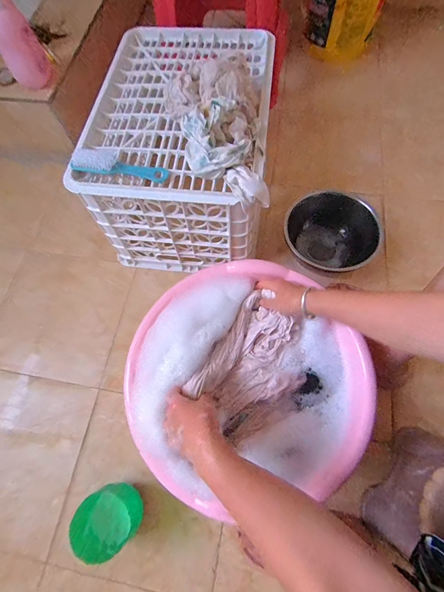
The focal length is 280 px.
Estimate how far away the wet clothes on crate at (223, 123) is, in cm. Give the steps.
Edges: (228, 55), (245, 209)
True span ≈ 25.4 cm
Span in the image = √((245 − 228)² + (209 − 55)²) = 155 px
Distance from the camera = focal length × true span ÷ span in the image = 280 × 25.4 ÷ 155 = 45.9 cm
